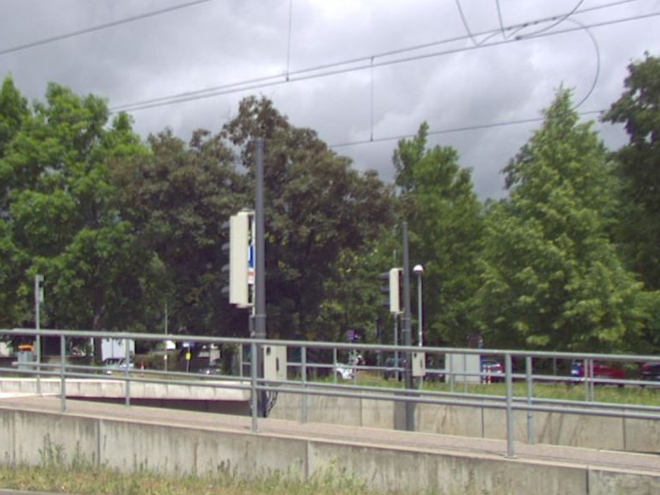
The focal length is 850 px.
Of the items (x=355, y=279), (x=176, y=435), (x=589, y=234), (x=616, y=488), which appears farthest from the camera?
(x=355, y=279)

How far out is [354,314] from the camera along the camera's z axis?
3359cm

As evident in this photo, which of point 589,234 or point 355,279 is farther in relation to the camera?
point 355,279

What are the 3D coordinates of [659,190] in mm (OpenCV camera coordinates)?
(11816, -1894, 34628)

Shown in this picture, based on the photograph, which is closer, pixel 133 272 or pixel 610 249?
pixel 610 249

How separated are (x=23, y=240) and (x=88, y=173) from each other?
147 inches

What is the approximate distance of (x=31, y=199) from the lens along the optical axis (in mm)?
30684

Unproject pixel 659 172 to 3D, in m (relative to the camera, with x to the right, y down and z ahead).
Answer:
(11.46, -2.48, 33.70)

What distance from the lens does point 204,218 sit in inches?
1088

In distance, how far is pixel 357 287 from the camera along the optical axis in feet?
107

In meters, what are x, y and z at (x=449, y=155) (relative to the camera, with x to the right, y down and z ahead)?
(4.51, -3.45, 35.49)

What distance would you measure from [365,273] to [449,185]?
4595mm

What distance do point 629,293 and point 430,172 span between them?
443 inches

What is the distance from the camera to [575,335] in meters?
24.9

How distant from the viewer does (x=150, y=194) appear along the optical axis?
25615 mm

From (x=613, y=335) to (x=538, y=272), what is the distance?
2.56m

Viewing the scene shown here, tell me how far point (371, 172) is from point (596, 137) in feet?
20.4

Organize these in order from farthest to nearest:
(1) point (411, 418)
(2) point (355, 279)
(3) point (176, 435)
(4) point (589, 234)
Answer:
(2) point (355, 279), (4) point (589, 234), (1) point (411, 418), (3) point (176, 435)

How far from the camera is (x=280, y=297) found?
26.9 m

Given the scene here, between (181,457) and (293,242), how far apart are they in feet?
67.4

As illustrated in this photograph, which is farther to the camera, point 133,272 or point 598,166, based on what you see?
point 133,272

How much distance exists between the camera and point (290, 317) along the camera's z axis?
26.9 metres

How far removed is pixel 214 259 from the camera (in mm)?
27477
